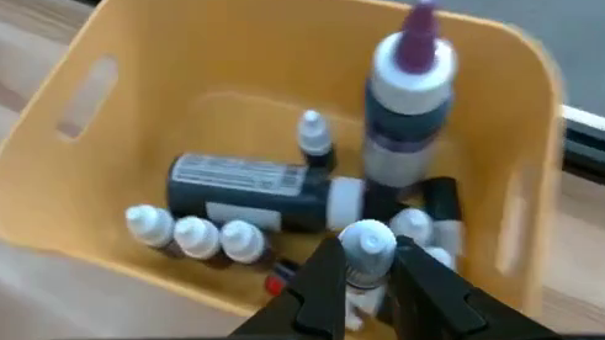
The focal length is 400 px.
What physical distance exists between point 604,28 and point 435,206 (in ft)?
4.76

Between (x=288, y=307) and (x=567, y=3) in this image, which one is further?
(x=567, y=3)

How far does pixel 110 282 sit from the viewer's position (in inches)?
8.53

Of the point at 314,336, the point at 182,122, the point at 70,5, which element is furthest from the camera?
the point at 70,5

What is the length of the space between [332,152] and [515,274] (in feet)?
0.35

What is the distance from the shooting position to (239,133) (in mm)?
246

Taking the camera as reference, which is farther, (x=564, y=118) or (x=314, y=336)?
(x=564, y=118)

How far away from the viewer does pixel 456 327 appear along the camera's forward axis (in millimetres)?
58

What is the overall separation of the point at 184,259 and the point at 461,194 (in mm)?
150

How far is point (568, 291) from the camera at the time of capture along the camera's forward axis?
18.2 centimetres

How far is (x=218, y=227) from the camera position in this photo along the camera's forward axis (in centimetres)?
19.9

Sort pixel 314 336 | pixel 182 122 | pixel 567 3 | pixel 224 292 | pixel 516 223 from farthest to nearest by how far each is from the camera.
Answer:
pixel 567 3
pixel 182 122
pixel 224 292
pixel 516 223
pixel 314 336

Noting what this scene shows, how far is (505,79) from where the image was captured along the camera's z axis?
0.17 m

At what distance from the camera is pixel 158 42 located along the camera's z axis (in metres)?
0.22

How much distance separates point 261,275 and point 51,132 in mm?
115

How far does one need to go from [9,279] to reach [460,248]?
0.24 metres

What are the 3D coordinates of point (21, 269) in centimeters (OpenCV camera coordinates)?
(-15.5, 5.5, 22.9)

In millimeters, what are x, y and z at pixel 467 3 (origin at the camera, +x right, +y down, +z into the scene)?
(561, -567, 1336)

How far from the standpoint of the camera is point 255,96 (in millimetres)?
256

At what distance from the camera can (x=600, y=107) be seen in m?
1.12

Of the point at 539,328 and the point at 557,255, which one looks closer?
the point at 539,328

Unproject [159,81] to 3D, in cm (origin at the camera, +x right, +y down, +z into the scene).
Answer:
(-8.0, -4.9, 23.3)

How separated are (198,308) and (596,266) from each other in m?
0.20
